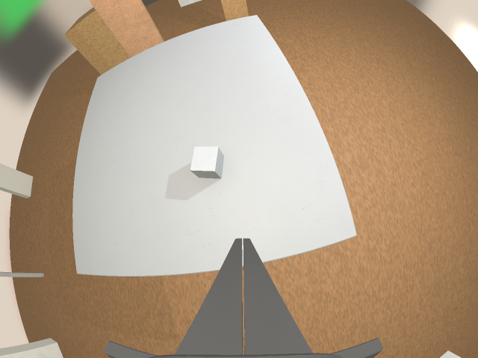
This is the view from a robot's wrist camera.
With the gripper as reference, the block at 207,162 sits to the left.
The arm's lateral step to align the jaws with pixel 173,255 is 130mm to the left.
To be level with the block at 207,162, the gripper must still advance 222mm.
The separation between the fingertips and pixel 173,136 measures 358mm.
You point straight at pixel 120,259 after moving 270mm to the left and 206mm down.
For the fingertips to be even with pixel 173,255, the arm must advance 178mm.
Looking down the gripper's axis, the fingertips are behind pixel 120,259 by 181mm.
